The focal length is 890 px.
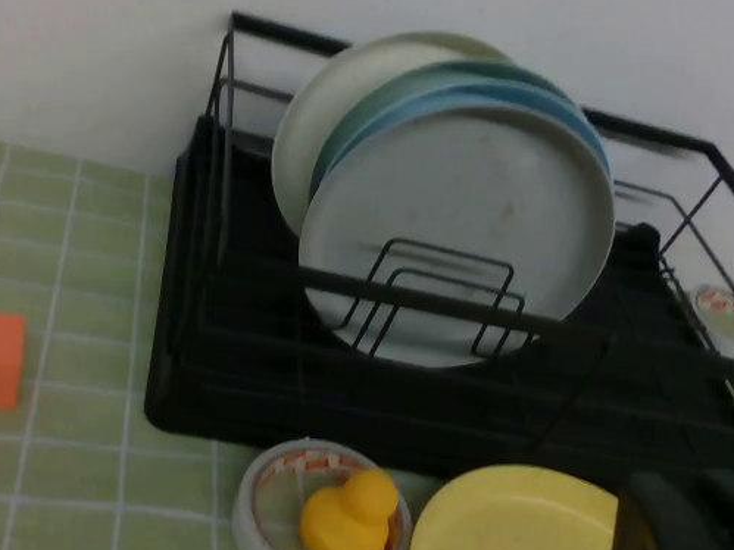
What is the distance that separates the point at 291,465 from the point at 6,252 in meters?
0.243

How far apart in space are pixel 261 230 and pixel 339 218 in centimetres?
13.0

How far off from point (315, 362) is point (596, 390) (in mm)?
218

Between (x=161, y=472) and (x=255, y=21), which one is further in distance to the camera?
(x=255, y=21)

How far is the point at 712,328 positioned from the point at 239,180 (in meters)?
0.434

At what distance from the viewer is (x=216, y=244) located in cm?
46.4

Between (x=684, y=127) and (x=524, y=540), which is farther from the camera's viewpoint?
(x=684, y=127)

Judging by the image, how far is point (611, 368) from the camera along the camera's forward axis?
66.7cm

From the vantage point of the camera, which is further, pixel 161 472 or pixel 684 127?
pixel 684 127

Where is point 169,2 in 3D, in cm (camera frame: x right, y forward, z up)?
(-13.9, 63.5, 19.2)

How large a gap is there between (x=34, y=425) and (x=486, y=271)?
29.1 centimetres

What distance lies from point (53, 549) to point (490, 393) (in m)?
0.280

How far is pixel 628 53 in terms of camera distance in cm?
71.0

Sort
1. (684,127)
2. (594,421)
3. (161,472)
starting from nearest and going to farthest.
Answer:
(161,472), (594,421), (684,127)

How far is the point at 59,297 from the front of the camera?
562 mm

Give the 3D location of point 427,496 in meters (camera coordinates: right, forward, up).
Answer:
(0.036, 0.528, -0.133)

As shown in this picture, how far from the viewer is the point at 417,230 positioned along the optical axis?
1.828 feet

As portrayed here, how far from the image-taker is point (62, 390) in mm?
501

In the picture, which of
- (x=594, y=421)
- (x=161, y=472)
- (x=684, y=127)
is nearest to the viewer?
(x=161, y=472)

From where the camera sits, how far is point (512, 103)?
49.5 cm

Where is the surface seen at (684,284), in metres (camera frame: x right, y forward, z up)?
(0.297, 0.846, -0.009)

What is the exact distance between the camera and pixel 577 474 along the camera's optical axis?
0.563 metres

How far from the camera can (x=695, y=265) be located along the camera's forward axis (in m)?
0.853
